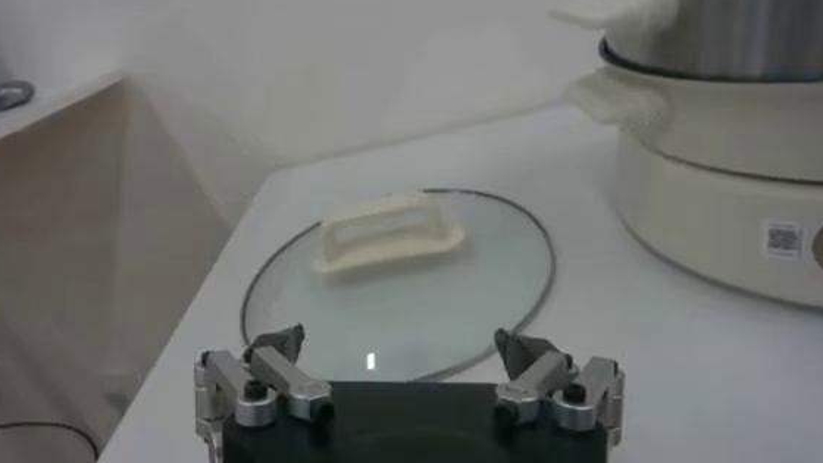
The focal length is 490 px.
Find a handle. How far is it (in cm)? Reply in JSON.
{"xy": [396, 228], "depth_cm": 41.4}
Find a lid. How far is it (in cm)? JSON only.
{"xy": [421, 269], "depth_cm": 43.4}
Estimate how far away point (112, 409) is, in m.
1.086
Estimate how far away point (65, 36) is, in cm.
69.4
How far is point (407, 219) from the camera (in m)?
0.409
